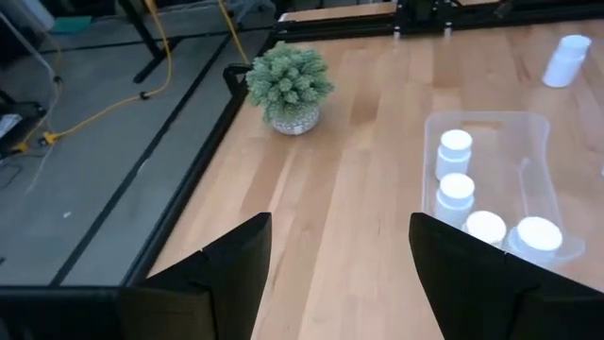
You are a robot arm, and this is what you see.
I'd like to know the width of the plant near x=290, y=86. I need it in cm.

Around 14.1 cm, I'd say.

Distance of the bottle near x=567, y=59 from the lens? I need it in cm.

It's 47.9 cm away.

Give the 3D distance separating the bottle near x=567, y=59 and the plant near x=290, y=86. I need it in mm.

Estimated: 443 mm.

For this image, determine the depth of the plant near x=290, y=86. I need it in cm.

That's 48.3 cm.

